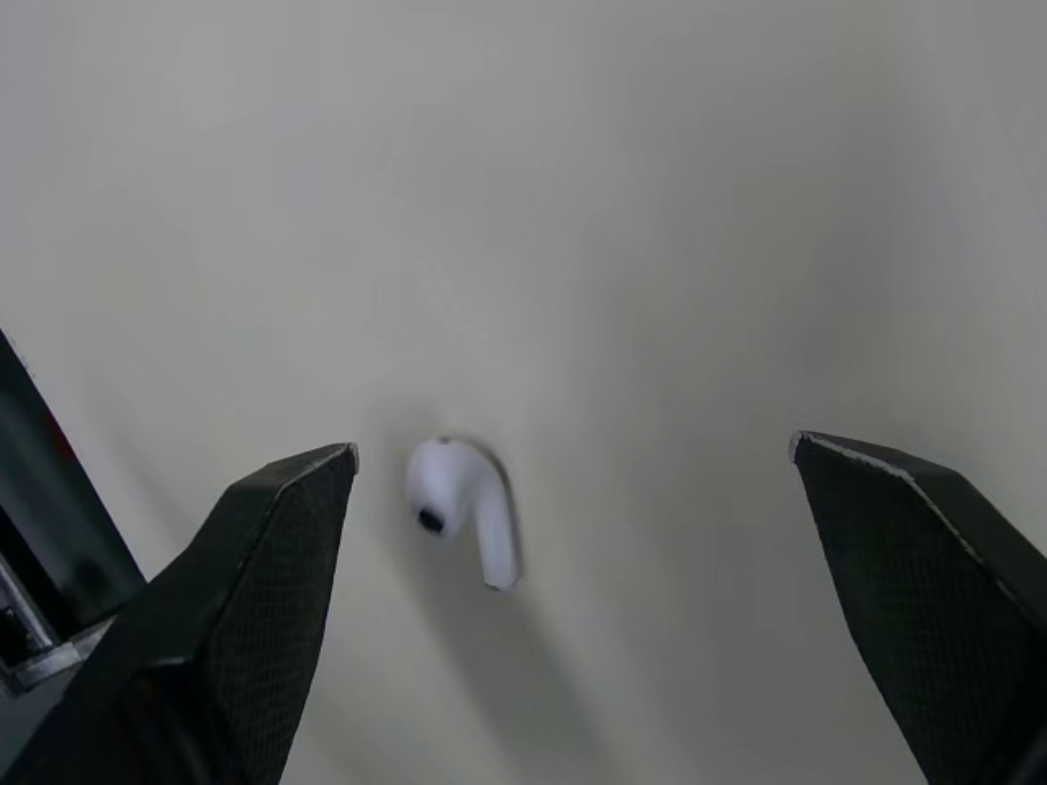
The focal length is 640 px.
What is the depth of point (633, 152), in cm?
10.2
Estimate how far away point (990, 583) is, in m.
0.06
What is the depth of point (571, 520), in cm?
12.0
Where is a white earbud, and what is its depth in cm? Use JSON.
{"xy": [455, 486], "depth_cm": 11.7}
